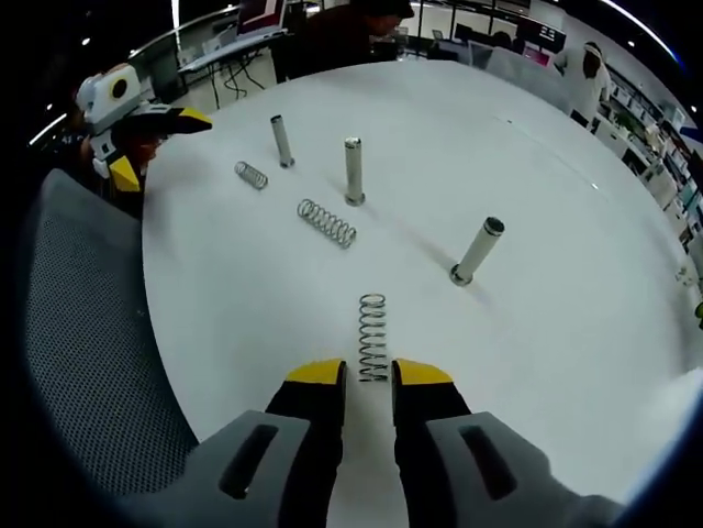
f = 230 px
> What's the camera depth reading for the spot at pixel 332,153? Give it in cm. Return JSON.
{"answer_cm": 24}
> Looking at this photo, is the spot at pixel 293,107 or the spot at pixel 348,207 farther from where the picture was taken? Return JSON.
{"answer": "spot at pixel 293,107"}
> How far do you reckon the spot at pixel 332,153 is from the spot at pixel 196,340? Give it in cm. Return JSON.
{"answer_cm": 23}
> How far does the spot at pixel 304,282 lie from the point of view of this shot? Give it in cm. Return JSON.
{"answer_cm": 16}
